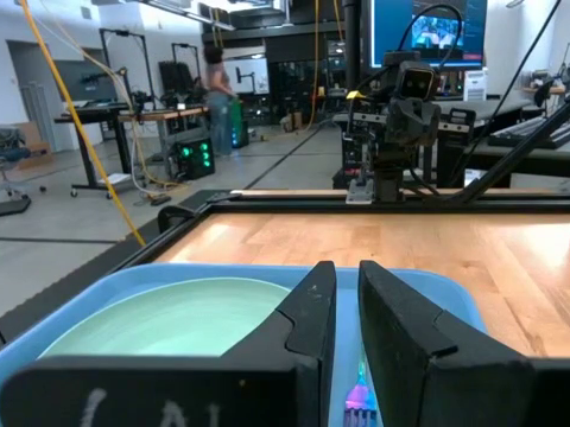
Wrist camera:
Based on this photo, what's the distance between the point at [550, 169] and the point at [119, 157] in centimetres? Return JSON.
Answer: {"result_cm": 527.6}
Based on this photo, what's the distance between the point at [78, 278] and the point at [144, 286] in centimetres? Return JSON.
Answer: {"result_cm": 226.4}
Based on this photo, what's the distance between the point at [171, 170] and the point at [418, 349] in centimetres? Return JSON.
Answer: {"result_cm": 505.1}
Is the point at [119, 157] at a shallower depth than the point at [78, 278]? Return JSON.
Answer: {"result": false}
How much distance separates the camera from the point at [550, 169] in centimetres? Return JSON.
Answer: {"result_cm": 84.4}
